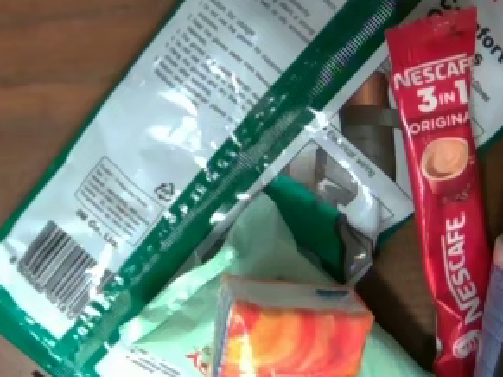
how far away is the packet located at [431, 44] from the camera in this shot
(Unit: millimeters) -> 192
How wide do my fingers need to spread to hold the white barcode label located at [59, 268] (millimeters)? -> 35
